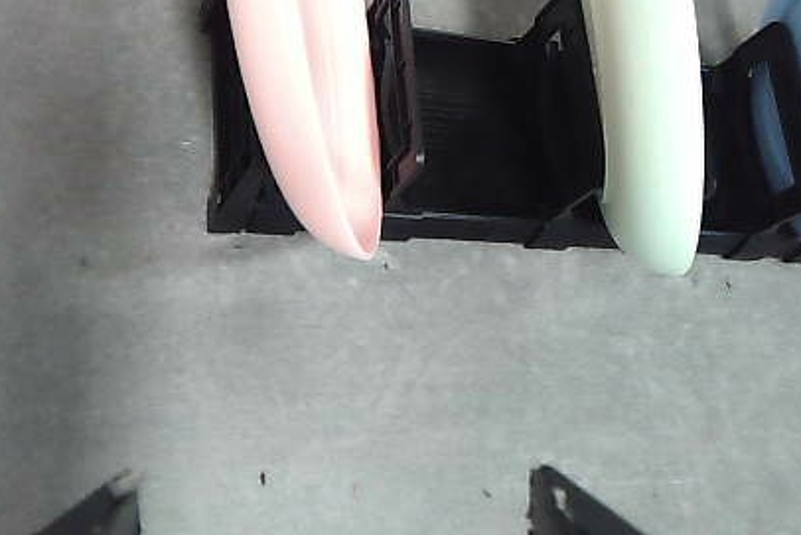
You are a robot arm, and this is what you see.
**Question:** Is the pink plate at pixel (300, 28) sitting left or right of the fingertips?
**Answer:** I'd say left.

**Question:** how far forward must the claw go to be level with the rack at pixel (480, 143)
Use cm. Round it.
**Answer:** Close to 36 cm.

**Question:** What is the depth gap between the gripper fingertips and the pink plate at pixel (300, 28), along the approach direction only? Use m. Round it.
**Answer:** Approximately 0.19 m.

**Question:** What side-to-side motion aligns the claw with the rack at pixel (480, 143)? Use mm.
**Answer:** Should be 74 mm to the right.

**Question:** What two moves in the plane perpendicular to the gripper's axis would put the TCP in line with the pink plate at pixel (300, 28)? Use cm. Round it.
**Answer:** Move 1 cm to the left and 5 cm up.

